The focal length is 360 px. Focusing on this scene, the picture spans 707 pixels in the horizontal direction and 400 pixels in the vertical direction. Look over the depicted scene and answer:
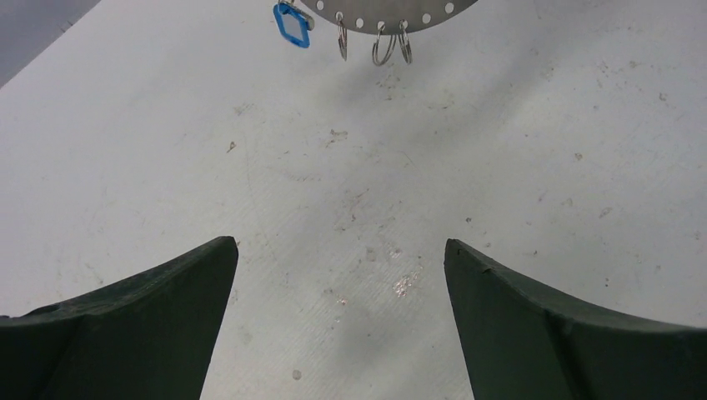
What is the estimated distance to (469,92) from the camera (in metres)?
0.30

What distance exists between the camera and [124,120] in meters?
0.36

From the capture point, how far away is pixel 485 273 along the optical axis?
102 millimetres

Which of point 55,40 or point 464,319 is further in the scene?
point 55,40

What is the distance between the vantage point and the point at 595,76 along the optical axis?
0.924 feet

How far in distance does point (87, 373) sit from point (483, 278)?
0.314ft

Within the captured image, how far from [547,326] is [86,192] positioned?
1.306 feet

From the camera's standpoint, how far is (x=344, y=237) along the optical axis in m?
0.28

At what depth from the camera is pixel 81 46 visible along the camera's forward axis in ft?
1.33

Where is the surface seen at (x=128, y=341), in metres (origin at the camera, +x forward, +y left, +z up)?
(0.079, 0.049, -0.030)

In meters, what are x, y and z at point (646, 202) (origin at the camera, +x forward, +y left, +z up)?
(0.247, -0.205, 0.002)

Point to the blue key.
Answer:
(293, 22)

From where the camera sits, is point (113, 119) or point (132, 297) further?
point (113, 119)

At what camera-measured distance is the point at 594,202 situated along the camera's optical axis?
0.831 feet

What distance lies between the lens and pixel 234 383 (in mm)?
261

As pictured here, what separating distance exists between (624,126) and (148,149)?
0.40 metres

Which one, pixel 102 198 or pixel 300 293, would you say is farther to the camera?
pixel 102 198

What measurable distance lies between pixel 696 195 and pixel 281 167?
30.3 cm
